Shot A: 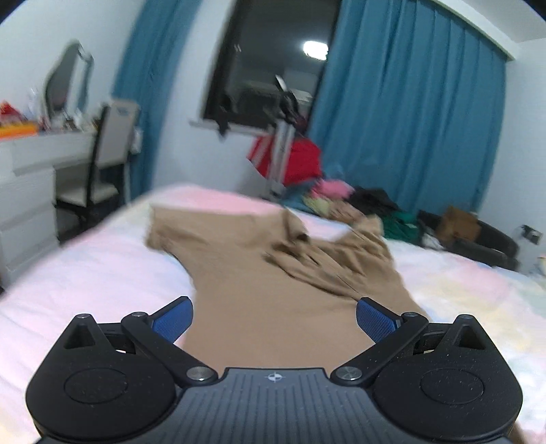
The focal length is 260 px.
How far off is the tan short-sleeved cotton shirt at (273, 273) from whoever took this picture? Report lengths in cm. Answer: 37 cm
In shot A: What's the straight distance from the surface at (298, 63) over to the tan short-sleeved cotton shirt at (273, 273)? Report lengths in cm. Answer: 180 cm
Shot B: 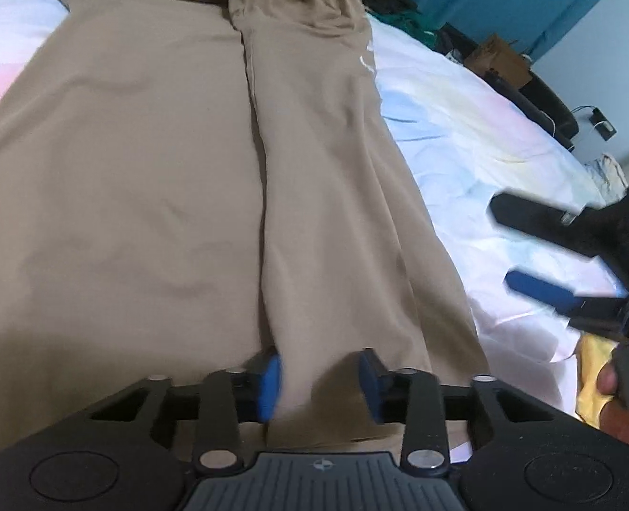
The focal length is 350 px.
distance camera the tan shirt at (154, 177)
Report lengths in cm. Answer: 15 cm
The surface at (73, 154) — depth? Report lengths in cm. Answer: 14 cm
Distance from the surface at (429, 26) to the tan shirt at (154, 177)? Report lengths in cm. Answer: 141 cm
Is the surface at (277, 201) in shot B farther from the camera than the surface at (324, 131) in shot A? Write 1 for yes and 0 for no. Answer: 0
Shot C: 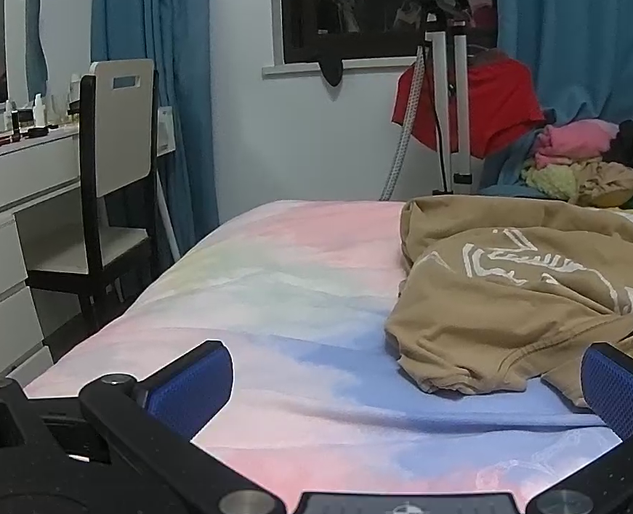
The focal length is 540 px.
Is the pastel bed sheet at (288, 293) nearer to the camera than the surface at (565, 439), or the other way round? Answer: the surface at (565, 439)
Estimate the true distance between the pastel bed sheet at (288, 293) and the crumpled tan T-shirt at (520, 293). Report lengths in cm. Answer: 25 cm
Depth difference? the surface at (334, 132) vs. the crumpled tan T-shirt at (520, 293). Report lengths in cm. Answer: 145 cm
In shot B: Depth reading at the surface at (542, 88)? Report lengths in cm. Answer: 141 cm
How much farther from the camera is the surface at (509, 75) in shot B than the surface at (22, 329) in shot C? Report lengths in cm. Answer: 23 cm
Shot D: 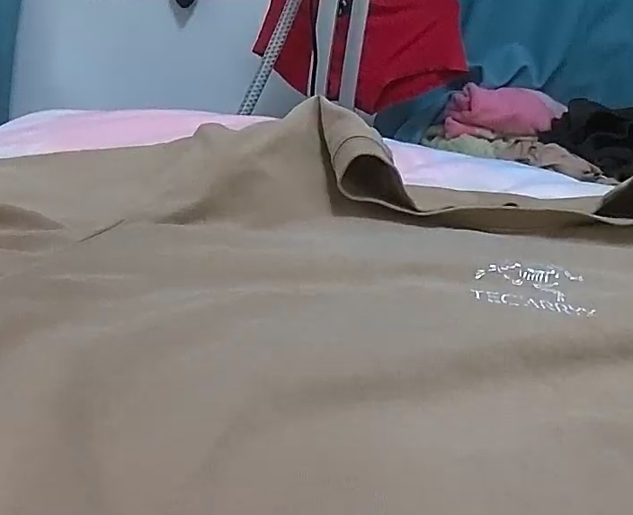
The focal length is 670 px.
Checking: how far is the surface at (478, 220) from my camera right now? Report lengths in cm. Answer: 38 cm
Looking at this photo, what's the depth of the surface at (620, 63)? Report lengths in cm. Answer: 150 cm
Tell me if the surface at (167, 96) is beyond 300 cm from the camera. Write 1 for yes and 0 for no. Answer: 0
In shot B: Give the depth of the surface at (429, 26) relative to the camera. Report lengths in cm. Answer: 114 cm
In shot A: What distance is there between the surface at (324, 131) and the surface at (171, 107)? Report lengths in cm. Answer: 111 cm
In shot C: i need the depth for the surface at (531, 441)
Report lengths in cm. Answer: 34 cm
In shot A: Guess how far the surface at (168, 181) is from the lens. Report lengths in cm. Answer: 176 cm
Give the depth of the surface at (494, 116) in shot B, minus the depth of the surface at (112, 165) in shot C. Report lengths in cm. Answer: -82 cm
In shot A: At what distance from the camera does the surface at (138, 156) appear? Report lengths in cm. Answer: 162 cm
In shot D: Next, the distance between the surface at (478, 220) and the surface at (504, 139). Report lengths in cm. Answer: 102 cm
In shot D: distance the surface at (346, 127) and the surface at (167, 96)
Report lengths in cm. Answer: 139 cm
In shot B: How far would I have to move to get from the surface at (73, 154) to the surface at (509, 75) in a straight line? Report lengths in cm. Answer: 191 cm
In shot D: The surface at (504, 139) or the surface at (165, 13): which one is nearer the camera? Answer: the surface at (504, 139)
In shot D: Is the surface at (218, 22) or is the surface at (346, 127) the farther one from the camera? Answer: the surface at (218, 22)
